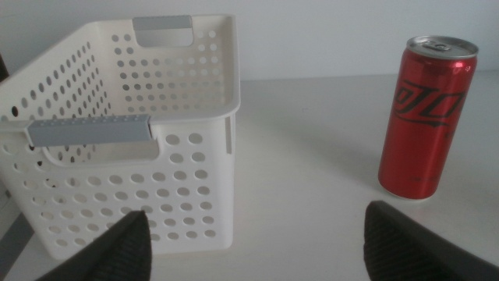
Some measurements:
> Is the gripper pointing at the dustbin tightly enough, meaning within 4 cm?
No
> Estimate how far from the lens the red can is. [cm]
About 28.9 cm
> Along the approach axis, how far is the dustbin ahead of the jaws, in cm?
About 11.2 cm
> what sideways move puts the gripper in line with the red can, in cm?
Right by 14.1 cm
